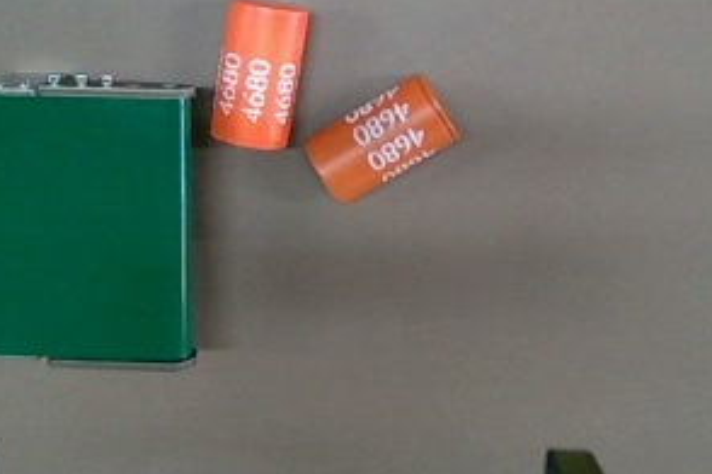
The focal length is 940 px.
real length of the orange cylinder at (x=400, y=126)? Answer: 80 mm.
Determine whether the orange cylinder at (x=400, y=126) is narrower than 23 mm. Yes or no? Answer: No.
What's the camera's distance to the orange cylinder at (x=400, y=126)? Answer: 534 mm.
